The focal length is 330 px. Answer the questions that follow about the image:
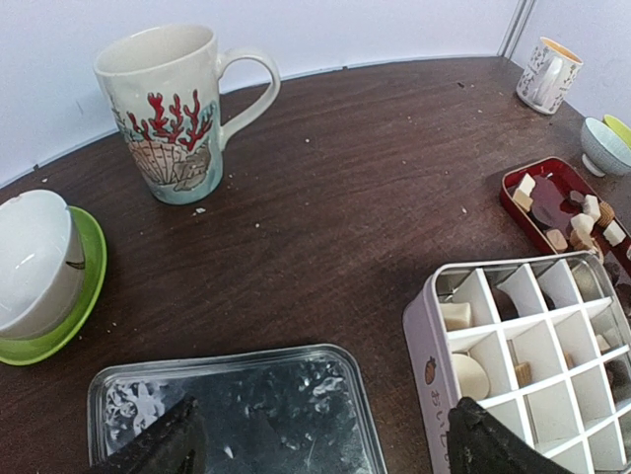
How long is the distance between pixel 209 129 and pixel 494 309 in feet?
0.799

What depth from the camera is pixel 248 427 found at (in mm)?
187

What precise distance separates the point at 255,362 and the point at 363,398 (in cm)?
7.4

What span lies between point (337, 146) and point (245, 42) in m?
0.202

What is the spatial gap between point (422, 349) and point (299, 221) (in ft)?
0.477

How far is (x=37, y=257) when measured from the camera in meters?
0.206

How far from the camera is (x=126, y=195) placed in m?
0.281

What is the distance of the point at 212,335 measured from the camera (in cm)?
22.0

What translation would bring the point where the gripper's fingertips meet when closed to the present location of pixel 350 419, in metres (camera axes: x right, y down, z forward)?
(0.016, 0.059, 0.102)

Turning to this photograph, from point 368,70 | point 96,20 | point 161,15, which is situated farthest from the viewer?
point 368,70

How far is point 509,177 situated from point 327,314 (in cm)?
25.3

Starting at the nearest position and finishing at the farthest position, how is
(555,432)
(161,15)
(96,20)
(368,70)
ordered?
1. (555,432)
2. (96,20)
3. (161,15)
4. (368,70)

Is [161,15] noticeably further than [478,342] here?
Yes

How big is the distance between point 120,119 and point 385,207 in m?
0.234

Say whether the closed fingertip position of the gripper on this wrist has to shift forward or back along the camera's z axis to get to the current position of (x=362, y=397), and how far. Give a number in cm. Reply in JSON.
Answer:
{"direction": "forward", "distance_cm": 10.5}

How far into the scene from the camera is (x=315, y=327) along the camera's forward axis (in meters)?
0.232

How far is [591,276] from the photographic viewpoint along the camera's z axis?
9.02 inches

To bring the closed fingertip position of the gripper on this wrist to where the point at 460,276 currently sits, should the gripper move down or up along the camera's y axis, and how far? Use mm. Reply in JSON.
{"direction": "up", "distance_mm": 33}

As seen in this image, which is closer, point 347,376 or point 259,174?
point 347,376

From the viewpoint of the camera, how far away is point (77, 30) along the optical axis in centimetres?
23.8

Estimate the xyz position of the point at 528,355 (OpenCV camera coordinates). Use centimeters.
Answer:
(15.5, 8.2, 20.9)

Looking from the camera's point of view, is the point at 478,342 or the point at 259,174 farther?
the point at 259,174

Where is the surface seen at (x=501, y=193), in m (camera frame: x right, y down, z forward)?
(0.188, -0.057, 0.314)

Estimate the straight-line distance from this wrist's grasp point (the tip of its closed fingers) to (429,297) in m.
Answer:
0.123

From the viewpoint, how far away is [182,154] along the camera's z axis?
23.2 centimetres

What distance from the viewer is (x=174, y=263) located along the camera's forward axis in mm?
248

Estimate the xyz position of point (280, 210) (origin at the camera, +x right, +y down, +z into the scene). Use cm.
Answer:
(-3.8, -3.1, 28.7)
